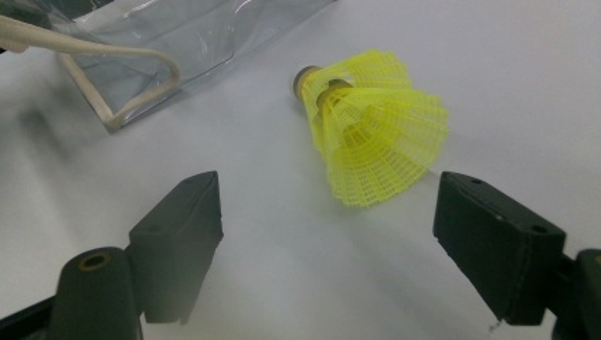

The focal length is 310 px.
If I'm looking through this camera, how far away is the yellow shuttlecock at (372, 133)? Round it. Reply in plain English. Maybe 18 cm.
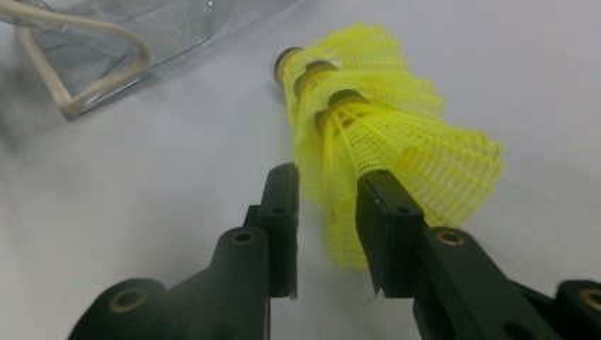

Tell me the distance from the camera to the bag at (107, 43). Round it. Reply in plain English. 26 cm or so.
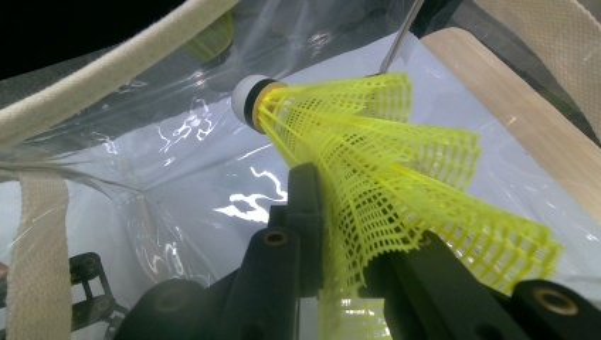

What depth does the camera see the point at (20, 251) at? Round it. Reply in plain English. Its depth is about 10 cm.
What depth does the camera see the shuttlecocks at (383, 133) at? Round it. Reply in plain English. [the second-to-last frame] Somewhere near 9 cm.
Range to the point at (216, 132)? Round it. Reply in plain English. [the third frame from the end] 22 cm from the camera.
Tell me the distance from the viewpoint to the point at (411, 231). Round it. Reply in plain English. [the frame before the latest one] Depth: 7 cm.
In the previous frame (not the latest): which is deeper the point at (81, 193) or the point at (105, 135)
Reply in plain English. That would be the point at (105, 135).
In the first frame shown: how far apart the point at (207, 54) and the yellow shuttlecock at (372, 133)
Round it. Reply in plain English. About 17 cm.
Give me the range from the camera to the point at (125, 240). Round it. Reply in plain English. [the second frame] About 15 cm.
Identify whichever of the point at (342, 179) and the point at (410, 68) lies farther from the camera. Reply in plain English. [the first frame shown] It would be the point at (410, 68).
